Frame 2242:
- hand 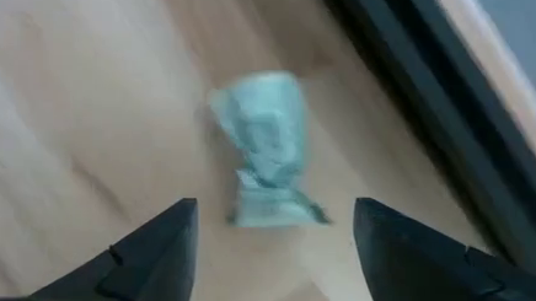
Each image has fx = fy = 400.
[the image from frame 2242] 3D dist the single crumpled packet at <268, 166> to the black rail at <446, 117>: 5.4 cm
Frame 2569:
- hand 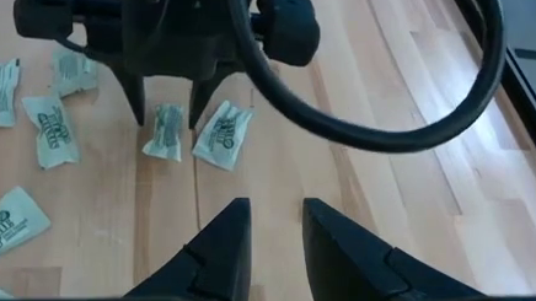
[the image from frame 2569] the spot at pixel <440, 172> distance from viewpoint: 37.5 cm
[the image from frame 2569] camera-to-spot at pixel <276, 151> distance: 33.6 cm
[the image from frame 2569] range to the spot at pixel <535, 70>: 217.0 cm
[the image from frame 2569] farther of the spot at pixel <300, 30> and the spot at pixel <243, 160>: The spot at pixel <243, 160>
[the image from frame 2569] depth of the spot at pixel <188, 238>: 27.8 cm
